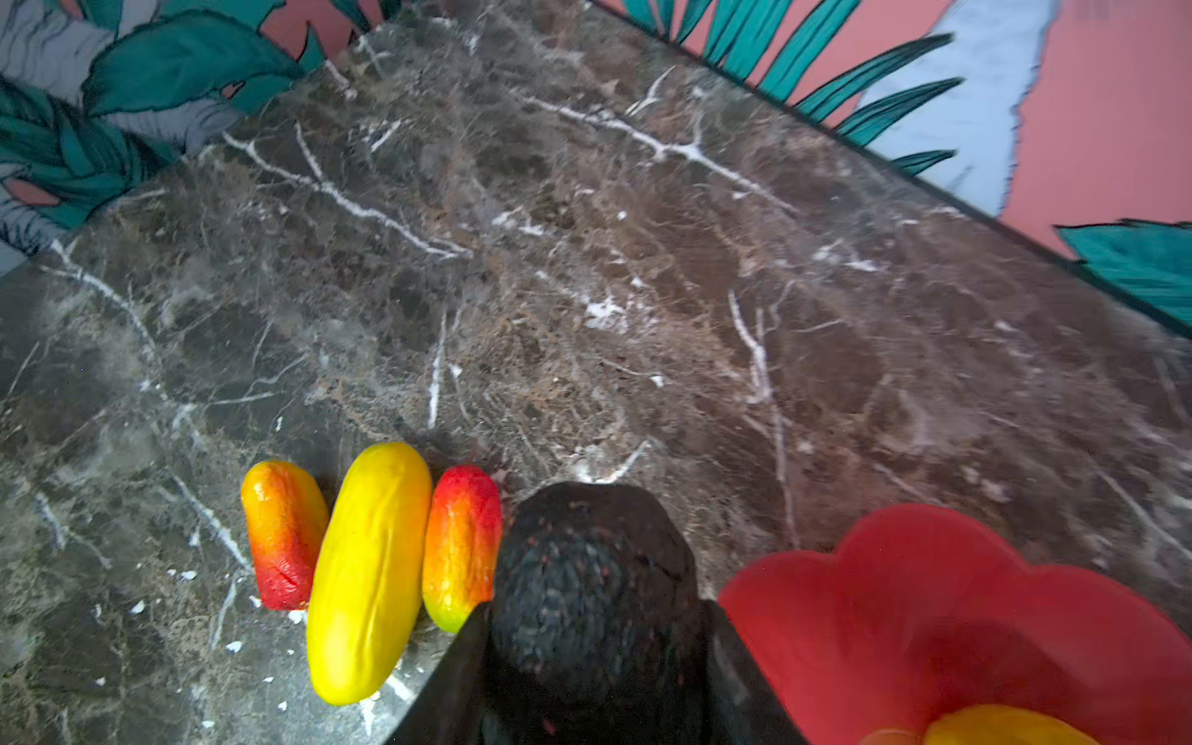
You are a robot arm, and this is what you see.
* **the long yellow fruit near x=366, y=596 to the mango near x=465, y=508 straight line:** 56 mm
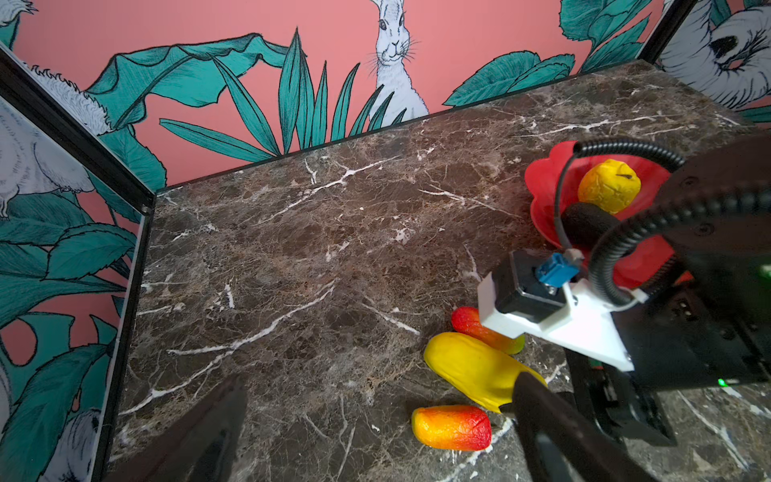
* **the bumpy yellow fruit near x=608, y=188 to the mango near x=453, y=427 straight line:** 349 mm
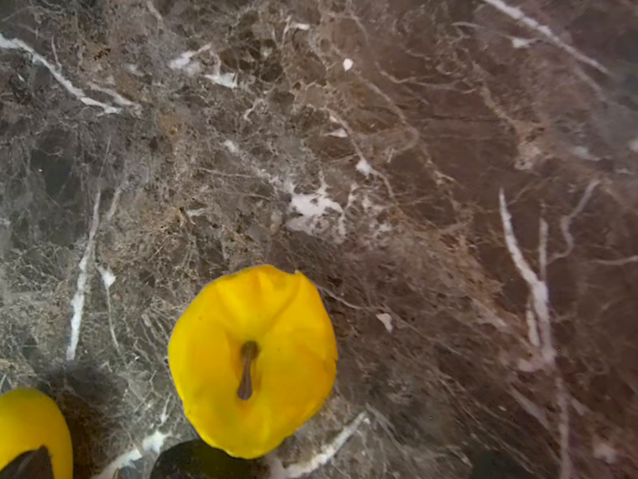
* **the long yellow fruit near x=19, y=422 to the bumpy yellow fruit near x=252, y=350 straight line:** 104 mm
